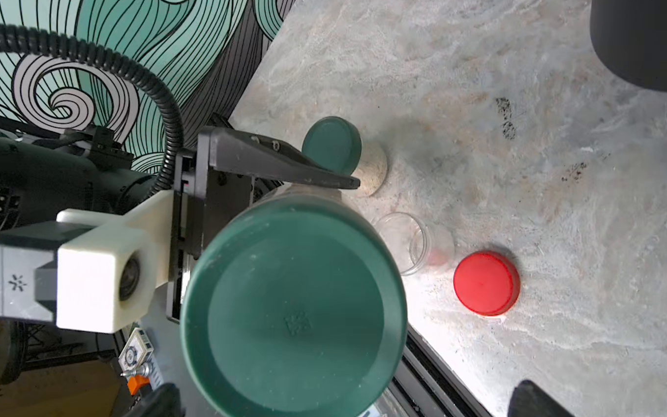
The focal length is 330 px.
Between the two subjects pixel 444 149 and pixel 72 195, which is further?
pixel 444 149

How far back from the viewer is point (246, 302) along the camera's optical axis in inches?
4.30

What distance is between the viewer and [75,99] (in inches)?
22.73

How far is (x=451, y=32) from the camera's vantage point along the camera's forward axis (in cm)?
47.6

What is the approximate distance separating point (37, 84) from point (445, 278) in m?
0.68

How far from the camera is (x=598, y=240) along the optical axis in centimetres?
34.9

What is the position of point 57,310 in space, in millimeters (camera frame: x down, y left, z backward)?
(34, 98, -119)

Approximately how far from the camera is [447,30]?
1.576 ft

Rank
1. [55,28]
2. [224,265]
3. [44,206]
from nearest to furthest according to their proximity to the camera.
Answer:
[224,265] < [44,206] < [55,28]

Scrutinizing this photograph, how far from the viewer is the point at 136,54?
1.952ft

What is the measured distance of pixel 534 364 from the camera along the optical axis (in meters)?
0.36

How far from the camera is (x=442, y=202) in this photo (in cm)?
44.4

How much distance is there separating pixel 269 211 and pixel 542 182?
38.6 centimetres

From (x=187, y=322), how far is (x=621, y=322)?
0.41 meters

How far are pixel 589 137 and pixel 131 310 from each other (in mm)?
451

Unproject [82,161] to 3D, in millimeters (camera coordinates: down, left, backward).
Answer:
(-27, 155, -206)

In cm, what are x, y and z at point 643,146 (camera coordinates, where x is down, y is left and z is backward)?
(-6.0, -32.4, -34.2)

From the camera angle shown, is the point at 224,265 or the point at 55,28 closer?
the point at 224,265

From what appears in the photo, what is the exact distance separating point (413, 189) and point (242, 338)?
39.3cm

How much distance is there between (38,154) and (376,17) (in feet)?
1.68

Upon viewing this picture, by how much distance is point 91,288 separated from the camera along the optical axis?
0.388 ft

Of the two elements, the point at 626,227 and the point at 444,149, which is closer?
the point at 626,227

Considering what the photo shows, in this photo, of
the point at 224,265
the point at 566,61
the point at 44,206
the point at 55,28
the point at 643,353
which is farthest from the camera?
the point at 55,28
